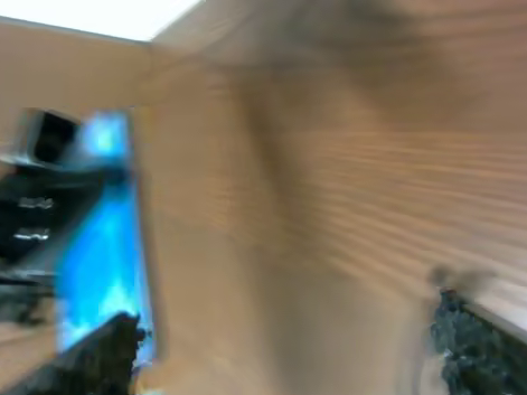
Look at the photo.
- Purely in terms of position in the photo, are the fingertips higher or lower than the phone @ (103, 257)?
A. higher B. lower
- B. lower
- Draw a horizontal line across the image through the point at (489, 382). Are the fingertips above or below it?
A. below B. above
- B. above
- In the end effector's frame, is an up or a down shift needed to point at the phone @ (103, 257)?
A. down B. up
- A. down
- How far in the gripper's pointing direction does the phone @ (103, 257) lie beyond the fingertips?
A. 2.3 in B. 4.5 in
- B. 4.5 in
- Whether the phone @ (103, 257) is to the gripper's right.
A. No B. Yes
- A. No
